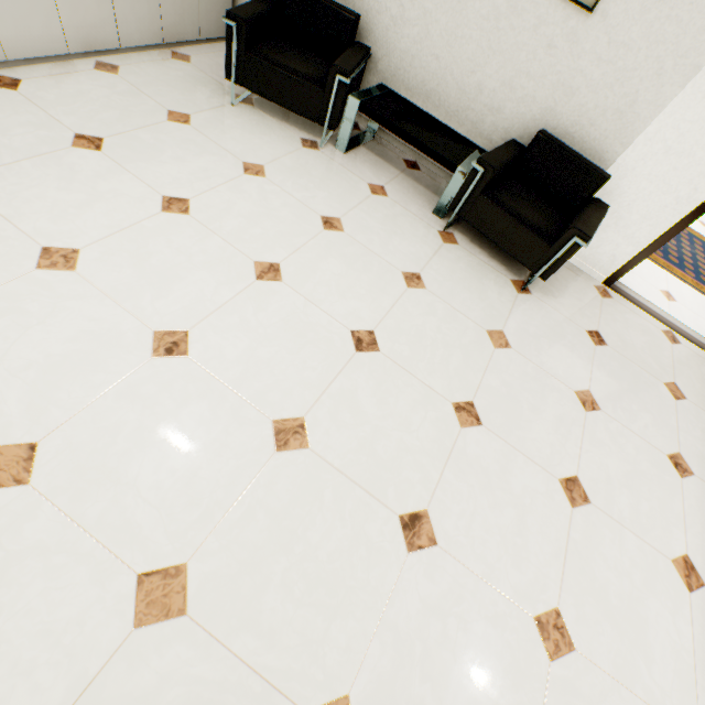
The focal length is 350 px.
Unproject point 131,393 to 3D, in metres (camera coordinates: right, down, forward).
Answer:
(-0.99, 0.18, 1.58)

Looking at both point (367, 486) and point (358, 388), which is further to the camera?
point (358, 388)

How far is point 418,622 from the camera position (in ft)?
4.76

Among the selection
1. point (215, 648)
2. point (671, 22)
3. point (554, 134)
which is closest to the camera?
point (215, 648)

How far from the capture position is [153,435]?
1.52 m

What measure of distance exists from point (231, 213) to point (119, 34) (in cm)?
205

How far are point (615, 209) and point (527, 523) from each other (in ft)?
9.30

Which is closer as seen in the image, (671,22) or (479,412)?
(479,412)

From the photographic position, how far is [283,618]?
1322mm

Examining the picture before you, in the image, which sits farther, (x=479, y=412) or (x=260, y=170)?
(x=260, y=170)

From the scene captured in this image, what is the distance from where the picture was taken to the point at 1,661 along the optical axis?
1060 millimetres

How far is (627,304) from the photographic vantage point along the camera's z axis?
11.2 feet

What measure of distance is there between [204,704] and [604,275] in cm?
419

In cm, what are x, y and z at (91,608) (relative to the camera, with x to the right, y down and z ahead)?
(-87, 86, 118)

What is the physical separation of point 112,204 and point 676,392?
171 inches

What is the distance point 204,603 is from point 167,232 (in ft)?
6.32

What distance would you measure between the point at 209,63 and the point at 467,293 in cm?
332

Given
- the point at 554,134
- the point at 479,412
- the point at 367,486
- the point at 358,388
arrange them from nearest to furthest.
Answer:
the point at 367,486 → the point at 358,388 → the point at 479,412 → the point at 554,134

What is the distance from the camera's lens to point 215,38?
3.60 metres

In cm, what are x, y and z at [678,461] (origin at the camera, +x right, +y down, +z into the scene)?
(227, 76, 246)

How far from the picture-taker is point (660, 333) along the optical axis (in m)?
3.33

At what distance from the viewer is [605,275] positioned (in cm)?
345

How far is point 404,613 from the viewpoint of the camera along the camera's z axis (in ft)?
4.77
